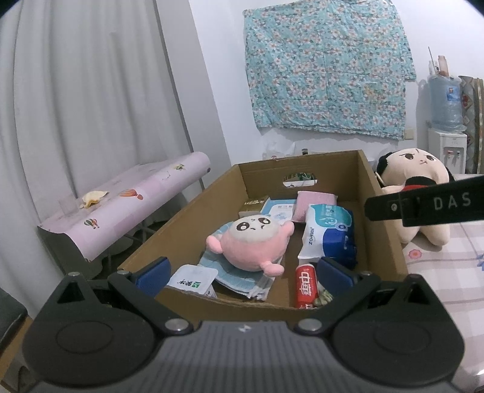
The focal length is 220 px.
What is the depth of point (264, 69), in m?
1.57
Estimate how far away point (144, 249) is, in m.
0.25
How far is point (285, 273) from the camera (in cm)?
30.9
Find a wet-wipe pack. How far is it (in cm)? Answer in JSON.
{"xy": [328, 235], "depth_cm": 28.2}
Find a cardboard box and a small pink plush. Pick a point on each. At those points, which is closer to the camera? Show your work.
Cardboard box: at (343, 173), depth ≈ 42.9 cm
Small pink plush: at (256, 240), depth ≈ 29.1 cm
Depths: 29.1 < 42.9
Closer to the camera: small pink plush
